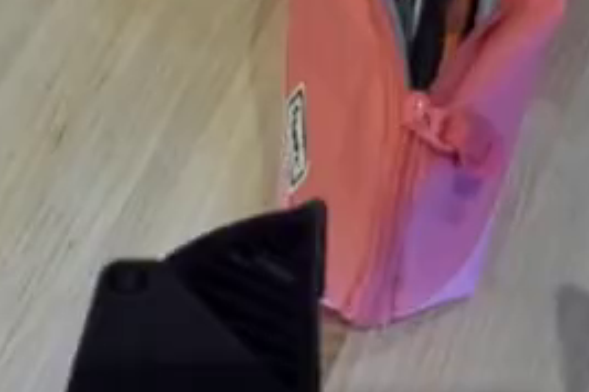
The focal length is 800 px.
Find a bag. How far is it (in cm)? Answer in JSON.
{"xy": [384, 170], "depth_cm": 24.9}
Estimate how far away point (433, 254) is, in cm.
27.8
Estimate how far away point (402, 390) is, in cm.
30.8
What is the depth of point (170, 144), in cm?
34.4
